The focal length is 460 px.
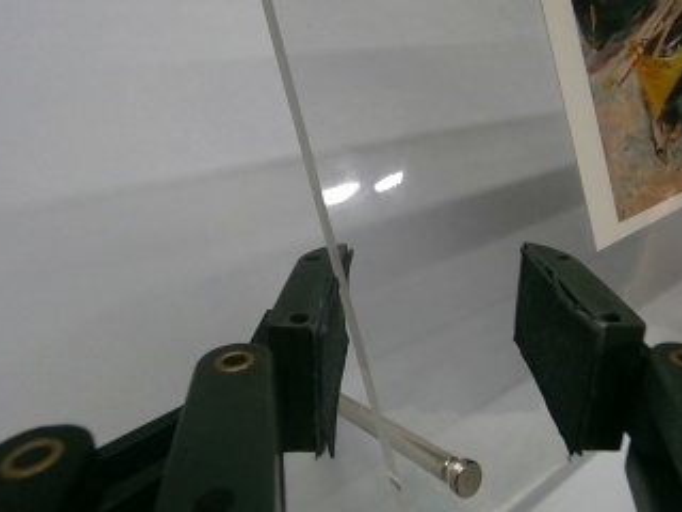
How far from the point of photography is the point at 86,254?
178 mm

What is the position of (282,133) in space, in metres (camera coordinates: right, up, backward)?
(-0.030, 0.064, -0.245)

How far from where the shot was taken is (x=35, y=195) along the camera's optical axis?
0.192 meters

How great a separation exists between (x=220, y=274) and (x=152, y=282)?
0.94 inches

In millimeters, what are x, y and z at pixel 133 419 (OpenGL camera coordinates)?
(-62, -49, -144)

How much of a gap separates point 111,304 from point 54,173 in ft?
0.236

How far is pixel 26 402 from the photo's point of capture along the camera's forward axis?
0.143m

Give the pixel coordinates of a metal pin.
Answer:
[412, 446]

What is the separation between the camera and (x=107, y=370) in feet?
0.500

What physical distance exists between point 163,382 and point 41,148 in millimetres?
126

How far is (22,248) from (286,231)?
0.095 metres

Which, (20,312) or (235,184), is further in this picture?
(235,184)

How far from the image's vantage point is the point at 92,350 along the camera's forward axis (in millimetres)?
156

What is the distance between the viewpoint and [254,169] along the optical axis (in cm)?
22.4

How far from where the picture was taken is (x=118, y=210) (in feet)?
0.637

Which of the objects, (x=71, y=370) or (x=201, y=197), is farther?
(x=201, y=197)

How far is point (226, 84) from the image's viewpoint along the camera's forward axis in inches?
10.43
